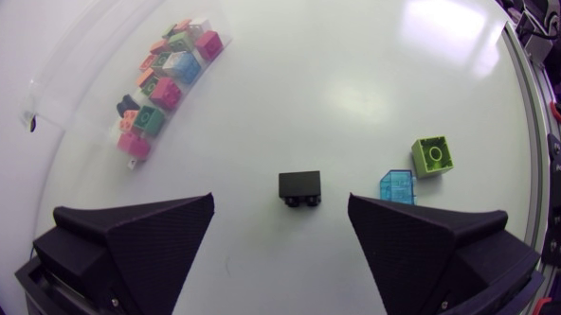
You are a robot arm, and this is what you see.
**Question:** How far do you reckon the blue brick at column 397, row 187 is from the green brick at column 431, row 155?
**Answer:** around 5.8 cm

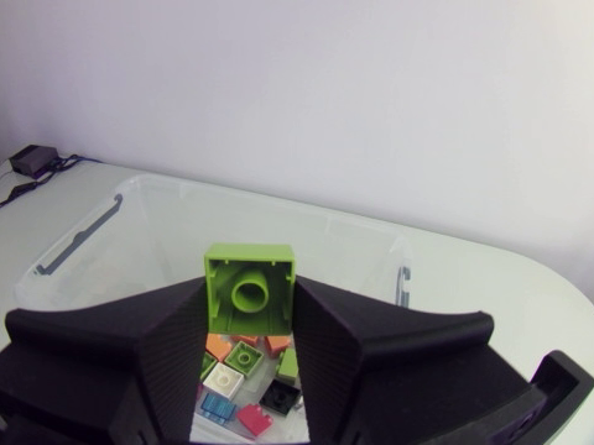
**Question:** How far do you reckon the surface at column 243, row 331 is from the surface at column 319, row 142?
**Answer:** around 41.1 cm

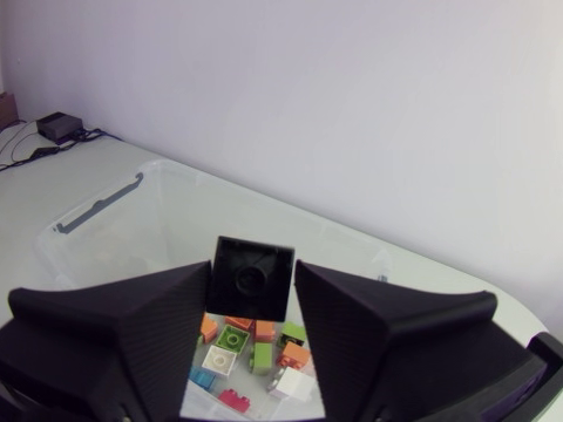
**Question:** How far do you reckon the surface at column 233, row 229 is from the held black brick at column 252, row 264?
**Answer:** around 16.5 cm

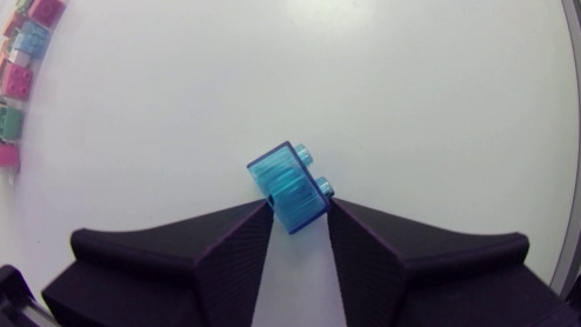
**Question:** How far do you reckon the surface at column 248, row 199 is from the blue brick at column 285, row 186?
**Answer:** around 3.6 cm

